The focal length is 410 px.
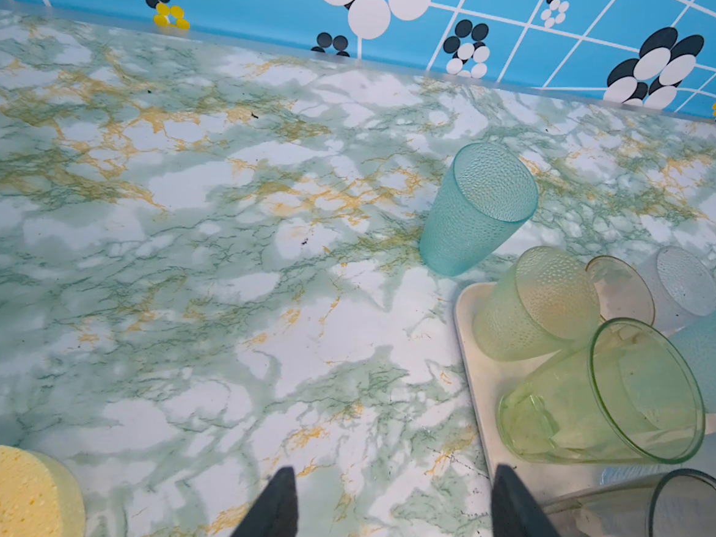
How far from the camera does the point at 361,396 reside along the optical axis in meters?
0.350

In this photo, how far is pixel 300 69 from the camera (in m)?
0.506

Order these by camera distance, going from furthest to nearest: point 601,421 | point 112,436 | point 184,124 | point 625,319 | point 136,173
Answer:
1. point 184,124
2. point 136,173
3. point 112,436
4. point 625,319
5. point 601,421

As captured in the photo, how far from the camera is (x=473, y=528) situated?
0.322m

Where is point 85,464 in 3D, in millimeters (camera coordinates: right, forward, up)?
(-179, 296, -121)

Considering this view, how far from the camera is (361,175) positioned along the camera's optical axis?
0.454m

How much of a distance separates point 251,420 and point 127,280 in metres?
0.149

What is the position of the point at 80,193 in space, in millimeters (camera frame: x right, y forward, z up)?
(-239, 377, 62)

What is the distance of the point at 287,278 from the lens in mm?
383

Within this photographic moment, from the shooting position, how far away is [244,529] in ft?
0.246

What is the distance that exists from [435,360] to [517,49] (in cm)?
46.3

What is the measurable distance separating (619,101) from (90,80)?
777mm

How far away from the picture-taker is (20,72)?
1.371ft

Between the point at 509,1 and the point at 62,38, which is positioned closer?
the point at 62,38

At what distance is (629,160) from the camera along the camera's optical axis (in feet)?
1.881

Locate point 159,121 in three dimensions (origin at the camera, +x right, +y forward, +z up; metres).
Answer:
(-0.198, 0.428, 0.140)

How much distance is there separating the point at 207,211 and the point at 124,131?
11.4cm

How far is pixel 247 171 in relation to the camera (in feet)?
1.391

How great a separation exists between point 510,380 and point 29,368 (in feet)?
1.250

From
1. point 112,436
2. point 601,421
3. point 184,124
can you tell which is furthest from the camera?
point 184,124

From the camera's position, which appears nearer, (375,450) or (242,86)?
(375,450)

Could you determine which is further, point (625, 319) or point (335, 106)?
point (335, 106)

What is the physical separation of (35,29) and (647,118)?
2.745 ft
